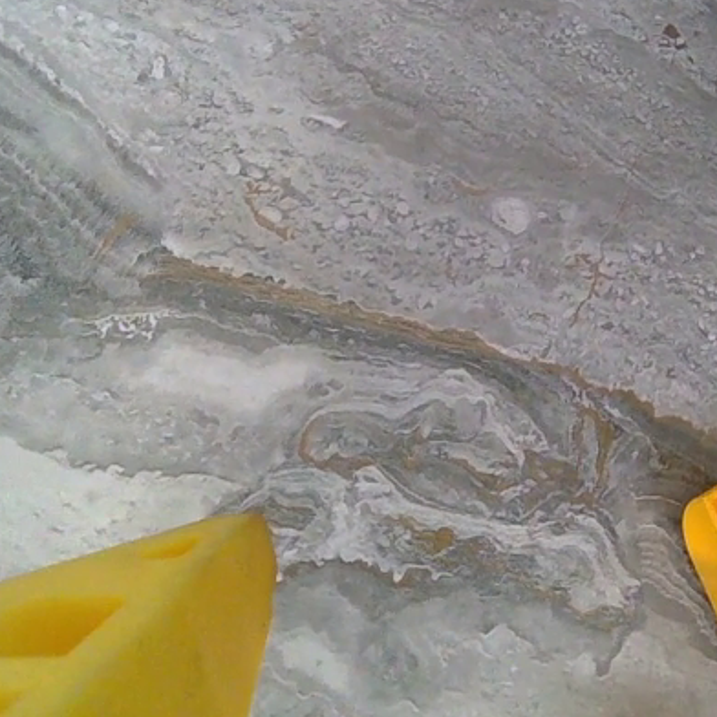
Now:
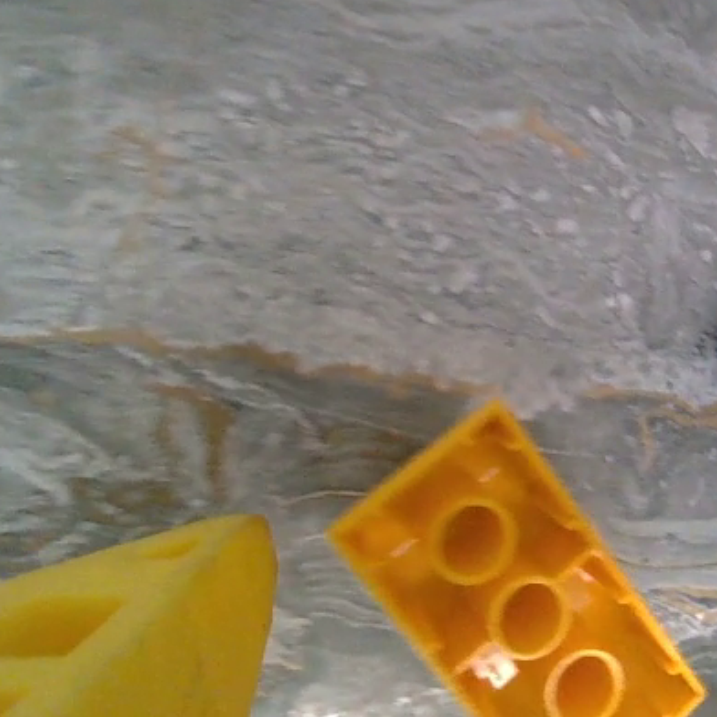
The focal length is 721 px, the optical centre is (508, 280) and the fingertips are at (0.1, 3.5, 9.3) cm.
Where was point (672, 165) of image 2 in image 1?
out of view
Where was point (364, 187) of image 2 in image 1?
[699, 313]
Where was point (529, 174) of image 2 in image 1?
out of view
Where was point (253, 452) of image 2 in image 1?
[623, 460]
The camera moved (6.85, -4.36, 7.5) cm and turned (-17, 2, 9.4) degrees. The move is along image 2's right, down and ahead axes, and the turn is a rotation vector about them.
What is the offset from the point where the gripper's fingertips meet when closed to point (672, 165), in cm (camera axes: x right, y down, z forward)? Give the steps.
Same point in image 1: out of view, so can't triangulate
Estimated depth ≈ 14.5 cm
Right of the camera = (x − centre x) × depth / focal length = (672 − 508) × 14.5 / 721 = 3.3 cm
Down from the camera = (y − centre y) × depth / focal length = (165 − 280) × 14.5 / 721 = -2.3 cm
From the fingertips = (right, down, depth) − fingertips = (3.3, -2.3, 14.5) − (0.1, 3.5, 9.3) = (3.2, -5.8, 5.2) cm
Between the fingers? no
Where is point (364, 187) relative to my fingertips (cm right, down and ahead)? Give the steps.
Same point in image 1: (699, 313)
Lens distortion: small
Corrected for the turn = (699, 313) rotated by (17, -2, -9.4) degrees = (664, 66)
Shift in x = 664 − 364 = 300 px
Pixels from centre = 664 − 508 = 156 px
Depth = (focal length × move right − pixels from centre × move ahead) / shift = (721 × 6.85 − 156 × 7.5) / 300 = (4938.85 − 1170) / 300 = 3768.85 / 300 = 12.6 cm
Right of the camera = (x − centre x) × depth / focal length = (364 − 508) × 12.6 / 721 = -2.5 cm
Down from the camera = (y − centre y) × depth / focal length = (187 − 280) × 12.6 / 721 = -1.6 cm
From the fingertips = (right, down, depth) − fingertips = (-2.5, -1.6, 12.6) − (0.1, 3.5, 9.3) = (-2.6, -5.1, 3.3) cm
Between the fingers? no
